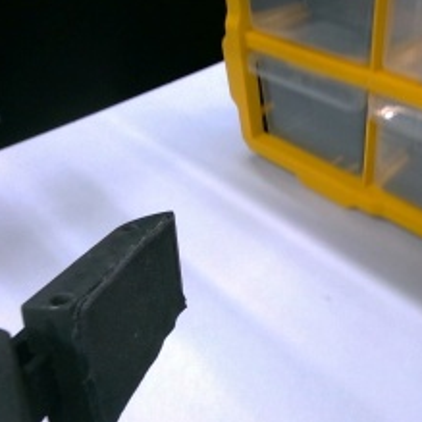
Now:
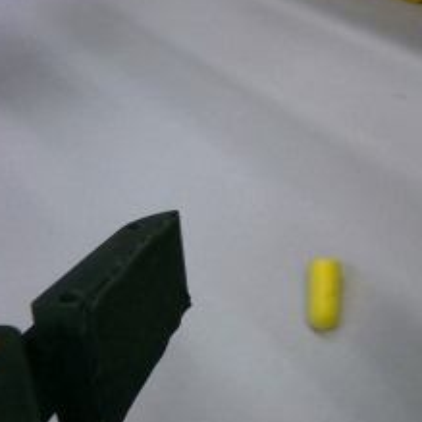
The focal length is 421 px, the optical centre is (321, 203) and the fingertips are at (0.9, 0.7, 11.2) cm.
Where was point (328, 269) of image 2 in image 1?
out of view
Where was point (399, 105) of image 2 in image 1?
[327, 306]
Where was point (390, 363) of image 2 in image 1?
out of view
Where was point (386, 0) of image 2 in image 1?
[322, 204]
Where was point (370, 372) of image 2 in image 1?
out of view
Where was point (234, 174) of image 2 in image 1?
[190, 367]
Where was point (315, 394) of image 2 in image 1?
out of view
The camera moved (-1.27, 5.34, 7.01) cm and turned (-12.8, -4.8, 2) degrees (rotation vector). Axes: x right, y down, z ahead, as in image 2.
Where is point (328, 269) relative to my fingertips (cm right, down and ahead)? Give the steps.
Match in image 1: out of view, so can't triangulate
Depth by eye ≈ 15.4 cm
Right of the camera = (x − centre x) × depth / focal length = (328 − 321) × 15.4 / 421 = 0.3 cm
Down from the camera = (y − centre y) × depth / focal length = (269 − 203) × 15.4 / 421 = 2.4 cm
Offset = (right, down, depth) − fingertips = (0.3, 2.4, 15.4) − (0.9, 0.7, 11.2) = (-0.6, 1.7, 4.2) cm
Would closing now pinch that exact spot? no
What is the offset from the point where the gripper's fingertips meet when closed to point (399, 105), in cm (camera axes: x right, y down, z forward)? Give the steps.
Match in image 1: (327, 306)
Lens distortion: small
Without the rotation = (327, 306) rotated by (12.8, 4.8, -2) degrees = (364, 209)
Disparity in y = 209 − 105 = 104 px
Pixels from centre = 209 − 203 = 6 px
Depth = (focal length × move down − pixels from centre × move ahead) / disparity = (421 × 5.34 − 6 × 7.01) / 104 = (2248.14 − 42.06) / 104 = 2206.08 / 104 = 21.2 cm
Right of the camera = (x − centre x) × depth / focal length = (399 − 321) × 21.2 / 421 = 3.9 cm
Down from the camera = (y − centre y) × depth / focal length = (105 − 203) × 21.2 / 421 = -4.9 cm
Offset = (right, down, depth) − fingertips = (3.9, -4.9, 21.2) − (0.9, 0.7, 11.2) = (3.0, -5.6, 10.0) cm
Would closing now pinch that exact spot? no
